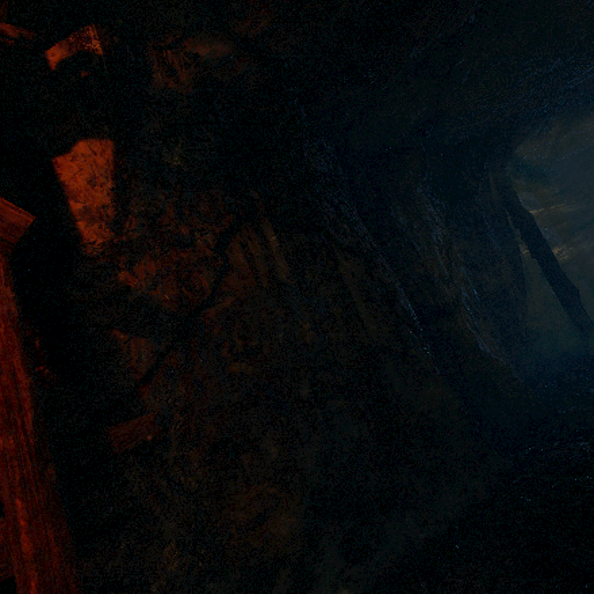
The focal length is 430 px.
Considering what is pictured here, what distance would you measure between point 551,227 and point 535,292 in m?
3.87

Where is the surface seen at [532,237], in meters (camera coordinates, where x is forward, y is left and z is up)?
(8.32, -4.83, 1.22)

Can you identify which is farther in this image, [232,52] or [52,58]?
[232,52]

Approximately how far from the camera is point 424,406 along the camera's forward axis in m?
4.29

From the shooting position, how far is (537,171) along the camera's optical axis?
425 inches

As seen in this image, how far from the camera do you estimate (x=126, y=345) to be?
295 centimetres

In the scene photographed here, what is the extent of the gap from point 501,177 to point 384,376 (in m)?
6.27

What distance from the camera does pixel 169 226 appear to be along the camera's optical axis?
3.59 m

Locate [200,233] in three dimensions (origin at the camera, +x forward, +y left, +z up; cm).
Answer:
(379, 81, 56)

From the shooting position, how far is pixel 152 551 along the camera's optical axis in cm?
281

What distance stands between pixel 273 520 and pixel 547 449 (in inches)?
108

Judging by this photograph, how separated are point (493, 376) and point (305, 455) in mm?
2972

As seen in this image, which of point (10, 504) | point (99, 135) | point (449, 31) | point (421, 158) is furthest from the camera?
point (421, 158)

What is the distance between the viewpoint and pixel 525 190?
395 inches

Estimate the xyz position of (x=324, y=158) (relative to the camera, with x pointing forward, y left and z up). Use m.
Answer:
(5.33, -0.35, 1.75)

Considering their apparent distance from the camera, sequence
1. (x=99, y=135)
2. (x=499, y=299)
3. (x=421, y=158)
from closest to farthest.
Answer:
(x=99, y=135) < (x=421, y=158) < (x=499, y=299)

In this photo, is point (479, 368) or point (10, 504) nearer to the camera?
point (10, 504)

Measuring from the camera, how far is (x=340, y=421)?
4.00 metres

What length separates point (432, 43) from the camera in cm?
449

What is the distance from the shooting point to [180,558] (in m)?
2.98

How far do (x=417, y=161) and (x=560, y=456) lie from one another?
4492 millimetres

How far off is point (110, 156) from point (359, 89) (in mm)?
3171

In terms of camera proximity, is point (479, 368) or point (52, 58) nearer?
point (52, 58)
